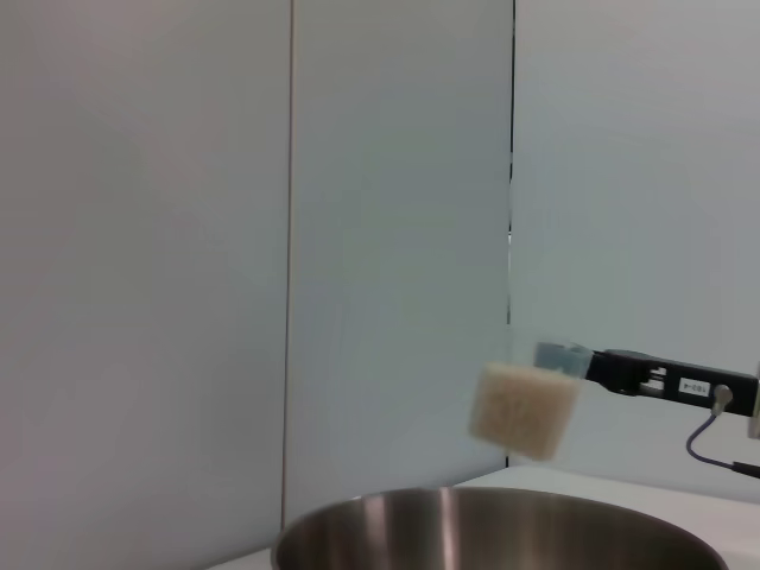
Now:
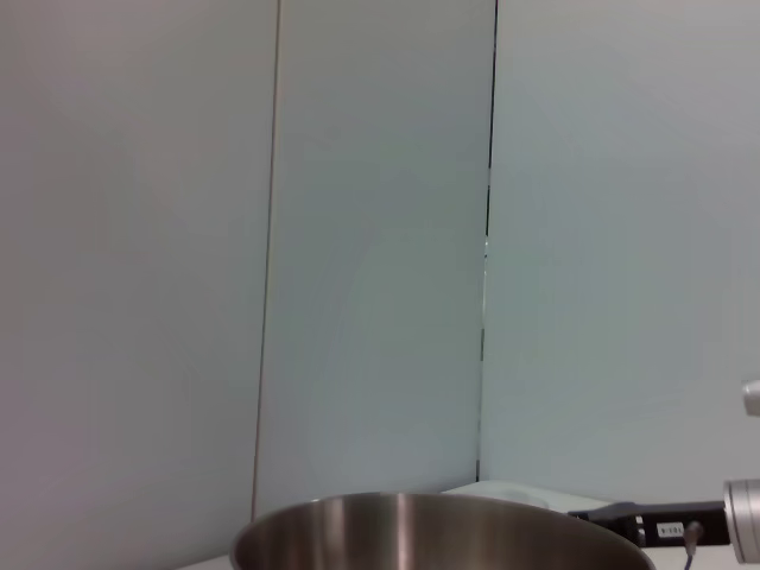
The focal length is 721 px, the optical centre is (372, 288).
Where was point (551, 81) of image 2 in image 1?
[573, 57]
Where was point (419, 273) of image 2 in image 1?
[443, 259]
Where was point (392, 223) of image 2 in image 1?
[414, 208]
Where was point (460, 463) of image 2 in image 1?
[486, 458]
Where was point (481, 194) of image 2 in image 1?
[502, 176]
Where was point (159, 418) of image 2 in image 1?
[184, 415]
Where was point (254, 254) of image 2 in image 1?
[276, 242]
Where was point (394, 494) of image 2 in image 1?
[436, 489]
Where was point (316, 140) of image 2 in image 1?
[335, 123]
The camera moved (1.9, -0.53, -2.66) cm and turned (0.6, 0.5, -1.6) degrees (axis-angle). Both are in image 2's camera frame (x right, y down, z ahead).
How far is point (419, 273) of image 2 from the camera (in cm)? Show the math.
In image 1: (443, 259)
Lens distortion: small
Corrected for the turn = (443, 259) rotated by (-0.6, -0.5, 1.6) degrees = (437, 268)
Parallax in x = 437 − 419 = 18 px
Pixels from centre = 437 − 372 = 65 px
Depth = (focal length × move right − pixels from centre × move ahead) ÷ parallax = (721 × 1.9 − 65 × (-2.66)) ÷ 18 = (1369.9 − (-172.9)) ÷ 18 = 1542.8 ÷ 18 = 85.7 cm
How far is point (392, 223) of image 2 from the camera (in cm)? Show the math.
In image 1: (414, 208)
Lens distortion: small
Corrected for the turn = (414, 208) rotated by (-0.6, -0.5, 1.6) degrees = (410, 217)
Parallax in x = 410 − 392 = 18 px
Pixels from centre = 410 − 372 = 38 px
Depth = (focal length × move right − pixels from centre × move ahead) ÷ parallax = (721 × 1.9 − 38 × (-2.66)) ÷ 18 = (1369.9 − (-101.08)) ÷ 18 = 1470.98 ÷ 18 = 81.7 cm
